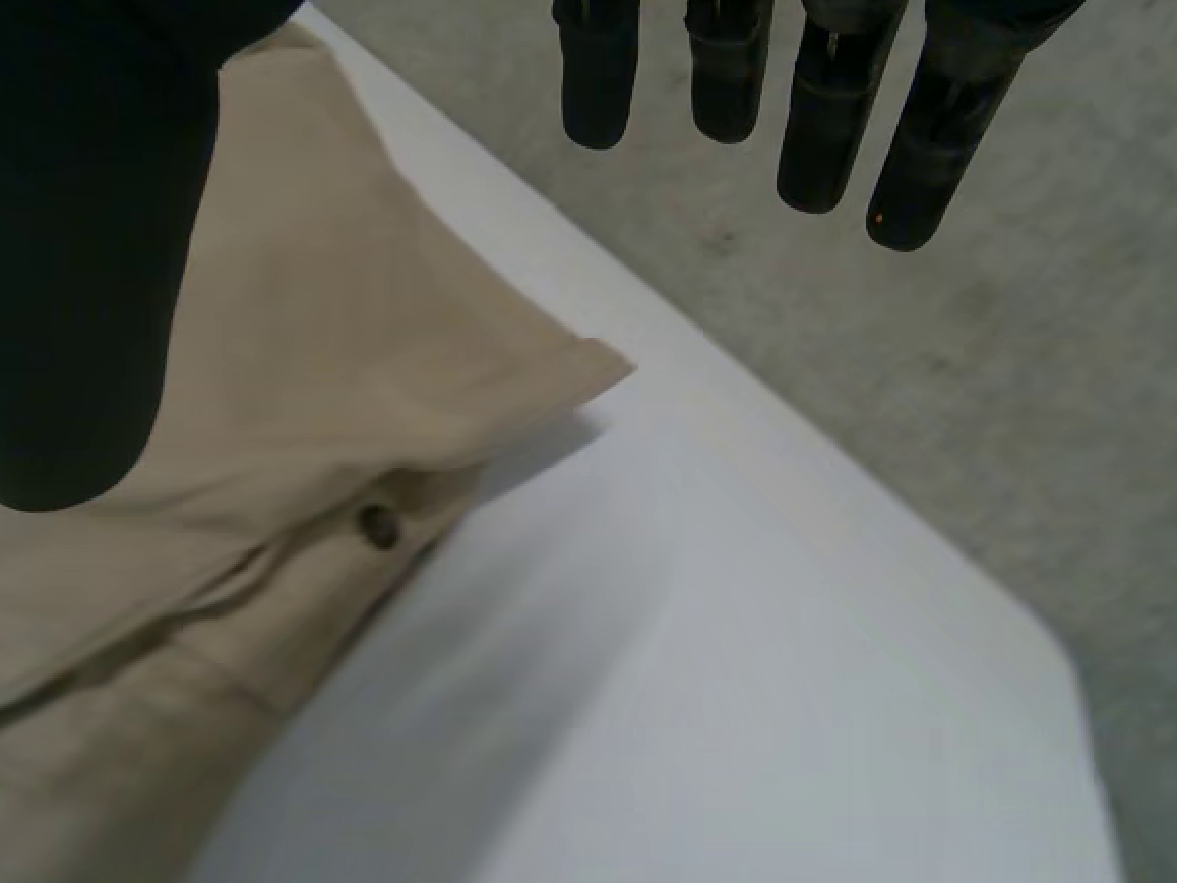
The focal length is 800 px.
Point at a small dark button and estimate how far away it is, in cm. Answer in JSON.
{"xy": [381, 527], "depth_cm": 31.9}
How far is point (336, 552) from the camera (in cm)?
29.9
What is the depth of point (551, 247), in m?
0.662
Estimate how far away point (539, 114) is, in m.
0.727
